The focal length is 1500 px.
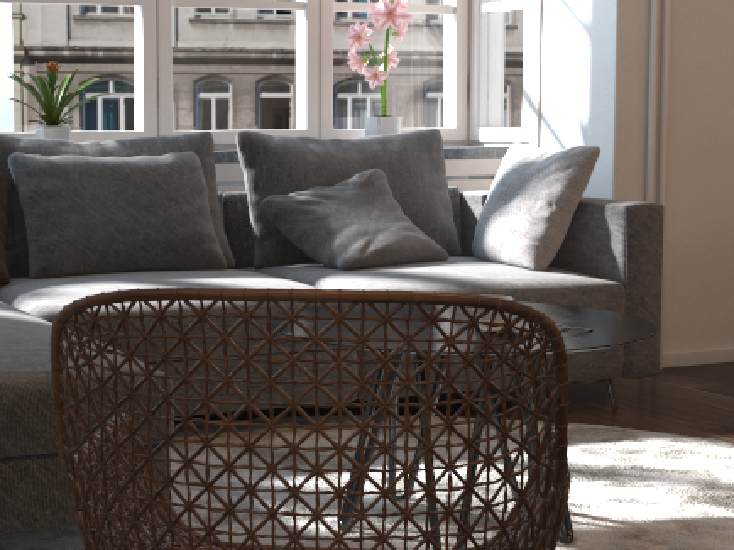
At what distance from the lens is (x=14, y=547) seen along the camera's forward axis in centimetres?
316

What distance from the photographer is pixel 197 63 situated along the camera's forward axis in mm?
54537

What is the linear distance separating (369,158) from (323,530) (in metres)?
2.25

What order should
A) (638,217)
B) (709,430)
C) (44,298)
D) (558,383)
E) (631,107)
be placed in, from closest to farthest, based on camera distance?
1. (558,383)
2. (44,298)
3. (709,430)
4. (638,217)
5. (631,107)

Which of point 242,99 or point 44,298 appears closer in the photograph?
point 44,298

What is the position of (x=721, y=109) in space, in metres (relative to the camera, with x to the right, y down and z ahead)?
(1.30, -0.61, 5.71)

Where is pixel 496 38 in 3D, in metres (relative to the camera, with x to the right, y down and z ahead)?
(2.70, -5.01, 32.09)

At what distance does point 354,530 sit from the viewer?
335cm

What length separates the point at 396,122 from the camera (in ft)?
19.4

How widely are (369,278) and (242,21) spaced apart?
50869 millimetres

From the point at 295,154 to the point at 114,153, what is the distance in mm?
657

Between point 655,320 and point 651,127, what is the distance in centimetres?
91

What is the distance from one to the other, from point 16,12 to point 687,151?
51.5 metres

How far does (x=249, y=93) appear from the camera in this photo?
54.6 meters

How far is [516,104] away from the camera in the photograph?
168ft

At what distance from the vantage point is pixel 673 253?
5.67 meters

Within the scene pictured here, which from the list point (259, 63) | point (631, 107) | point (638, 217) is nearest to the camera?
point (638, 217)

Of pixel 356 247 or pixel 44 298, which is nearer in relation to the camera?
pixel 44 298

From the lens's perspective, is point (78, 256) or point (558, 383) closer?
point (558, 383)

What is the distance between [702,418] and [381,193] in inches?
51.5

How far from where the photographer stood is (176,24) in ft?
179

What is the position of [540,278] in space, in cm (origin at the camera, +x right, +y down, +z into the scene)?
(54, 1, 479)

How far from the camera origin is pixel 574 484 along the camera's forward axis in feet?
12.5
